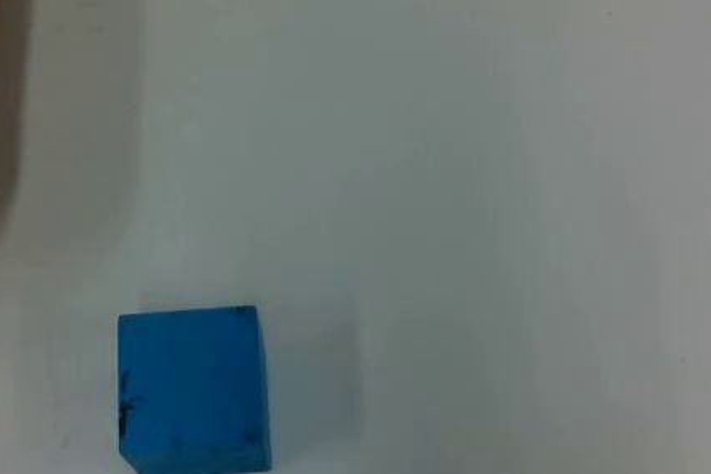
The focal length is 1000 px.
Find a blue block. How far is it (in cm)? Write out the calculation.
Pixel: (194, 420)
Edge pixels: (119, 397), (264, 388)
Apparent span = √((264 − 119)² + (397 − 388)²) = 145 px
True span ≈ 5.0 cm
Depth = focal length × true span ÷ apparent span = 1000 × 5.0 ÷ 145 = 34.5 cm
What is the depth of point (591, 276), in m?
0.401
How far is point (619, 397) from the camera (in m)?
0.385
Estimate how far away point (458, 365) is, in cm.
39.2
